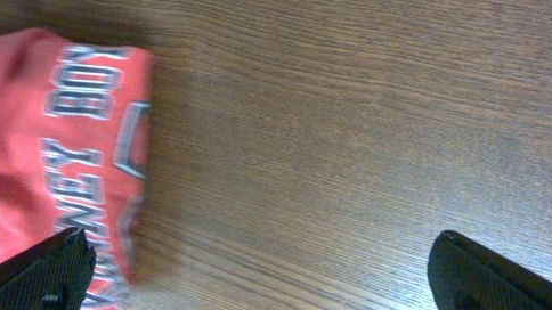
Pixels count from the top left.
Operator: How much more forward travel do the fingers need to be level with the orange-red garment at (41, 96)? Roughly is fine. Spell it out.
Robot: nineteen centimetres
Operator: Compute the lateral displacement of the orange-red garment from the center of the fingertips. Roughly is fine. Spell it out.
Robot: left: seventeen centimetres
